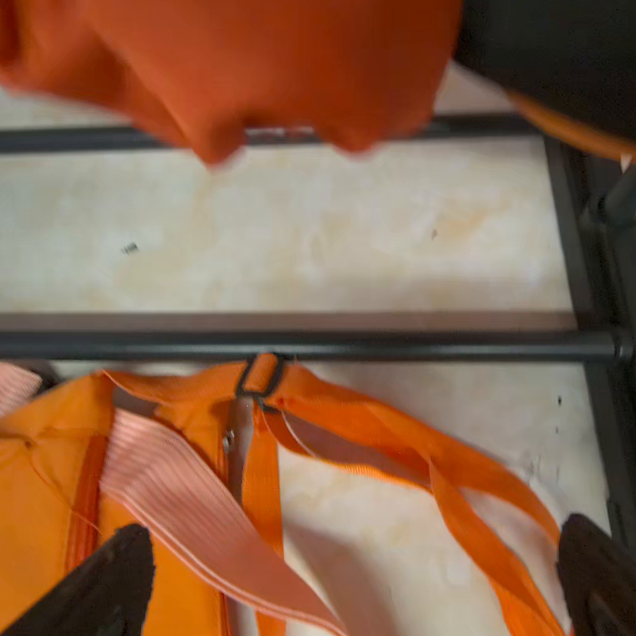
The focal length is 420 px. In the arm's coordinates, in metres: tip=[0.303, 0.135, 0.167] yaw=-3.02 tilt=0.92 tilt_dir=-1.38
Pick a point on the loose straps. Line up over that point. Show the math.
Loose straps: at (380, 423)
Spot straight below the gripper: (390, 535)
Error right in the image ≈ -0.004 m
Error up in the image ≈ 0.053 m
Image right, in the arm's axes = (cos(yaw), sin(yaw)) = (cos(-3.02), sin(-3.02)) = (-0.993, -0.121)
Image up, in the arm's axes = (-sin(yaw), cos(yaw)) = (0.121, -0.993)
Move = error right × image right + error up × image up = -0.004 × (-0.993, -0.121) + 0.053 × (0.121, -0.993) = (0.010, -0.052) m
Target = tip + move = (0.303, 0.135) + (0.010, -0.052) = (0.313, 0.083) m
Length of the move = √(0.010² + (-0.052)²) = 0.053 m
Lined up before the move (within 0.02 m)? 0.053 ≥ 0.02, so no
